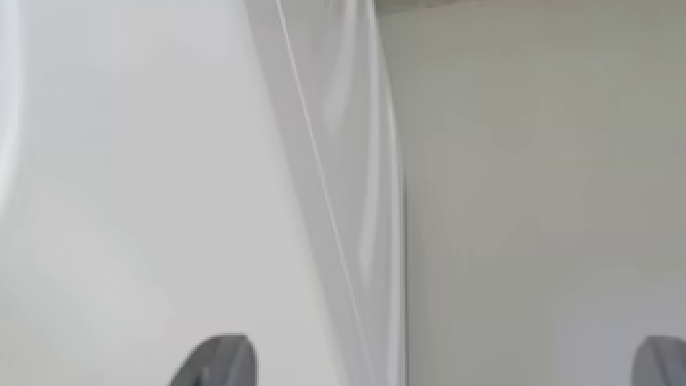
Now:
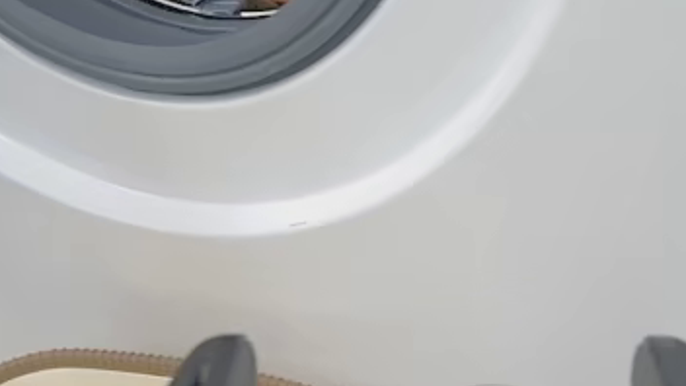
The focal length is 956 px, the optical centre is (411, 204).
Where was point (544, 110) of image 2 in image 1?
[57, 184]
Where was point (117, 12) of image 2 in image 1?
out of view
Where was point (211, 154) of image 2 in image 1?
out of view
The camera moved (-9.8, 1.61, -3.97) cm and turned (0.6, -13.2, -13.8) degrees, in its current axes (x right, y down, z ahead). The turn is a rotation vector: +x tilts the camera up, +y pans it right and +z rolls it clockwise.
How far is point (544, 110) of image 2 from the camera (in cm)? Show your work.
In image 1: (57, 184)
Lens distortion: small
Without the rotation = (57, 184) rotated by (-0.6, 13.2, 13.8) degrees = (302, 141)
Shift in x = 302 - 544 = -242 px
Pixels from centre = 302 - 411 = -109 px
Depth = (focal length × move right - pixels from centre × move ahead) / shift = (956 × (-9.8) - (-109) × (-3.97)) / (-242) = (-9368.8 - 432.73) / (-242) = -9801.53 / (-242) = 40.5 cm
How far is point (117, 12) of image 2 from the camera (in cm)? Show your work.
In image 1: out of view, so can't triangulate
Depth by eye ≈ 50.0 cm
